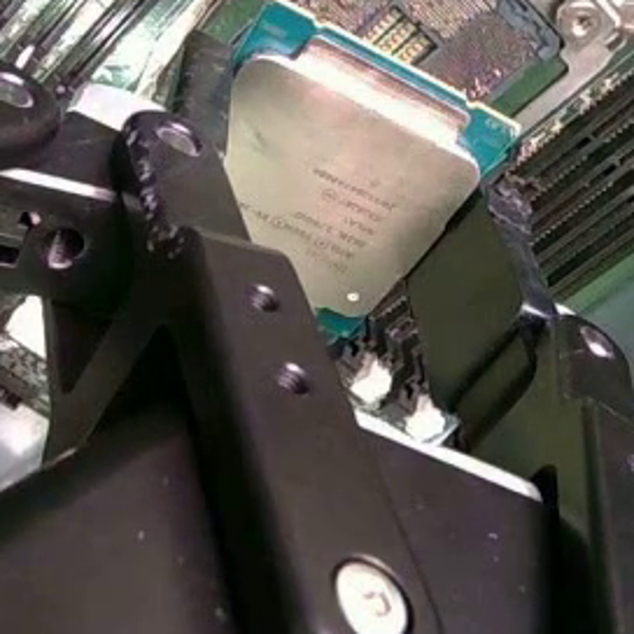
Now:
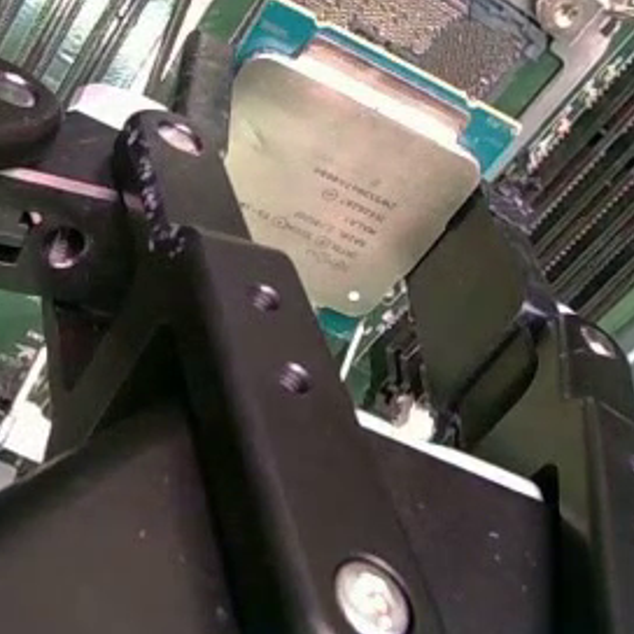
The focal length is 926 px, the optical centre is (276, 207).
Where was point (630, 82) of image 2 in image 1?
[622, 97]
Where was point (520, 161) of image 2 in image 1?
[512, 153]
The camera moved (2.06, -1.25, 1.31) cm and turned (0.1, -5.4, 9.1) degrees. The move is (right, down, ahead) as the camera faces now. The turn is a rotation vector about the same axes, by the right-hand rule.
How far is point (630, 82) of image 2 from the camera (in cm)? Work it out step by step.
Same point in image 1: (622, 97)
Lens distortion: small
Corrected for the turn = (622, 97) rotated by (-0.1, 5.4, -9.1) degrees = (702, 32)
Disparity in x = 702 − 630 = 72 px
Pixels from centre = 702 − 276 = 426 px
Depth = (focal length × move right − pixels from centre × move ahead) / disparity = (926 × 2.06 − 426 × 1.31) / 72 = (1907.56 − 558.06) / 72 = 1349.5 / 72 = 18.7 cm
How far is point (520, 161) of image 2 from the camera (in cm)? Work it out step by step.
Same point in image 1: (512, 153)
Lens distortion: small
Corrected for the turn = (512, 153) rotated by (-0.1, 5.4, -9.1) degrees = (595, 108)
Disparity in x = 595 − 520 = 75 px
Pixels from centre = 595 − 276 = 319 px
Depth = (focal length × move right − pixels from centre × move ahead) / disparity = (926 × 2.06 − 319 × 1.31) / 75 = (1907.56 − 417.89) / 75 = 1489.67 / 75 = 19.9 cm
